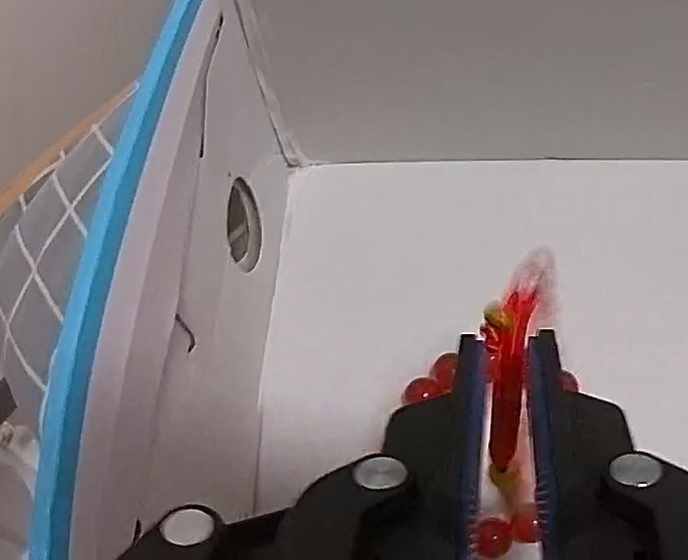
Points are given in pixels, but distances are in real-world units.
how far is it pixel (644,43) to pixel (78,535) 23.3 centimetres.
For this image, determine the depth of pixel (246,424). 21.8 centimetres.
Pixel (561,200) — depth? 25.2 centimetres.
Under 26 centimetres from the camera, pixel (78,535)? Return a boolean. True
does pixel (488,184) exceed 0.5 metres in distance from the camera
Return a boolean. False
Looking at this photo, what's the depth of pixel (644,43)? 19.6 centimetres.
